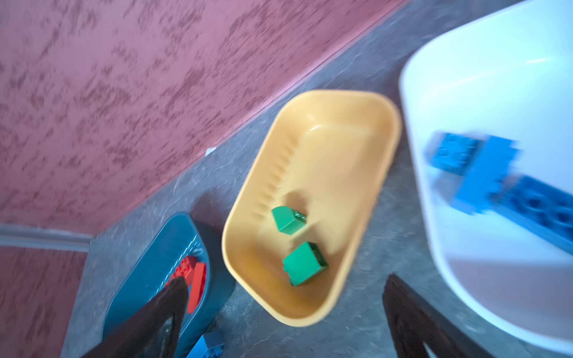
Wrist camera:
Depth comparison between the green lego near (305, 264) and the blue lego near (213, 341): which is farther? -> the blue lego
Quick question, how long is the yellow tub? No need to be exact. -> around 0.24 m
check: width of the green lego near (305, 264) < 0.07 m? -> yep
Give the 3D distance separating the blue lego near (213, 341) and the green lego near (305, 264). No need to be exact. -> around 0.17 m
